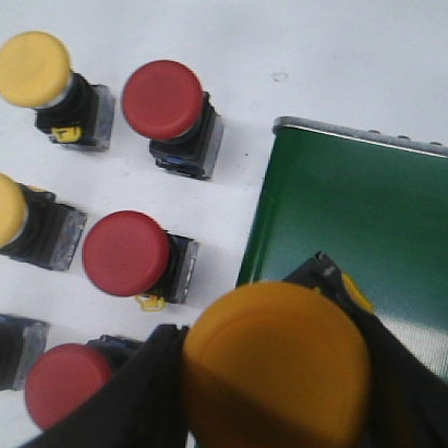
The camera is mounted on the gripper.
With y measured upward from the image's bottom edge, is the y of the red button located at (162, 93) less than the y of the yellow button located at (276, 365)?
no

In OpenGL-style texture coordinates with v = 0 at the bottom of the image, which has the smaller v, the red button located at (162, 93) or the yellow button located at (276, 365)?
the yellow button

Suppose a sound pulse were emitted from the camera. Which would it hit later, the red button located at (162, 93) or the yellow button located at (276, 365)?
the red button

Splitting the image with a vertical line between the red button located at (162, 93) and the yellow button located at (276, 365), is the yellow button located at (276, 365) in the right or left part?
right

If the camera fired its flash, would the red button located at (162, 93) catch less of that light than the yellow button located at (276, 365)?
yes

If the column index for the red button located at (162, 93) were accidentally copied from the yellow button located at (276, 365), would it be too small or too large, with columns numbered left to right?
too large

